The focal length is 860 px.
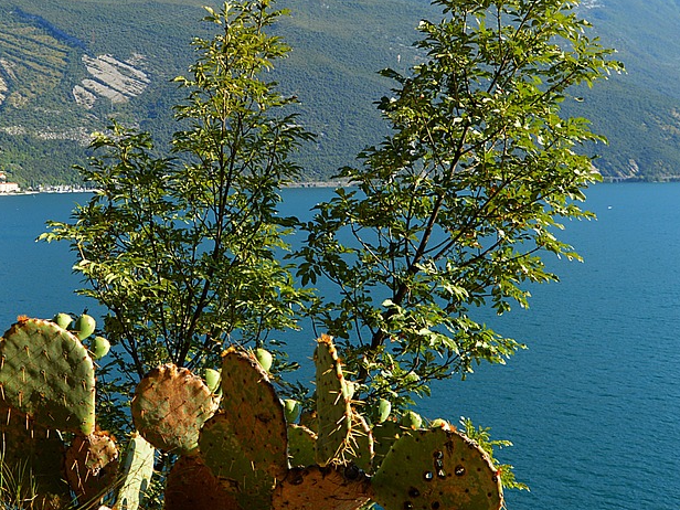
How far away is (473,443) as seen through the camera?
241 centimetres

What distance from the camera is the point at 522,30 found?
607cm

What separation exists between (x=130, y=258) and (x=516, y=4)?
333 cm

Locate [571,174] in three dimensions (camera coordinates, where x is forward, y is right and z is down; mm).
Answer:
(5835, 1467, -524)

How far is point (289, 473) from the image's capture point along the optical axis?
226cm

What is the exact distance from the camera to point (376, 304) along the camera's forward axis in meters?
6.31

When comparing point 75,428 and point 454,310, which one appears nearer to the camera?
point 75,428

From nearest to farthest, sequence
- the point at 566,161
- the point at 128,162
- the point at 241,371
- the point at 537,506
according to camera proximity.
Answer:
the point at 241,371, the point at 566,161, the point at 128,162, the point at 537,506

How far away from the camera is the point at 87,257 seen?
22.4 feet

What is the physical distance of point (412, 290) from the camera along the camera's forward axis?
5792mm

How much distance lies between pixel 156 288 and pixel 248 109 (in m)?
1.74

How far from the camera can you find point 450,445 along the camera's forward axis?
93.8 inches

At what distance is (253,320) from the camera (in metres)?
6.94

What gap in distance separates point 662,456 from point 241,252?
82.9 ft

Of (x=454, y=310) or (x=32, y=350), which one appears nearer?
(x=32, y=350)

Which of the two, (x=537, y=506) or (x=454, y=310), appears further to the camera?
(x=537, y=506)

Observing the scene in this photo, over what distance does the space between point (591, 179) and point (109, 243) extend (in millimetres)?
3734

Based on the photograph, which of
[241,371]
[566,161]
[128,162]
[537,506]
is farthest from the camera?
[537,506]

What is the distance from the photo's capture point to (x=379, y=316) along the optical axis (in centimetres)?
557

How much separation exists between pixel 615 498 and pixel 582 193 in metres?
21.5

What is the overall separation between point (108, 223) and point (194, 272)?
0.84 m

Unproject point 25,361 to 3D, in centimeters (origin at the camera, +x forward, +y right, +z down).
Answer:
(249, -95, 33)

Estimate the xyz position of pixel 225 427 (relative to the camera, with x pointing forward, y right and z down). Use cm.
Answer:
(250, -34, 51)
